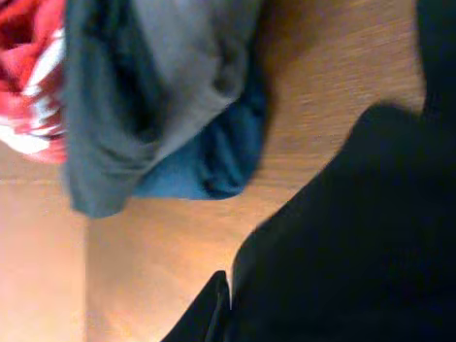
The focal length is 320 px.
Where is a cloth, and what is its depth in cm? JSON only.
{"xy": [157, 51], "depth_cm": 18.8}
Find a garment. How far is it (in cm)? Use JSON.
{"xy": [407, 256], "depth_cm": 15.1}
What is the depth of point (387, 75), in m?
0.17
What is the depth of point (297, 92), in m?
0.21
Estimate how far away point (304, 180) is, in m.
0.20
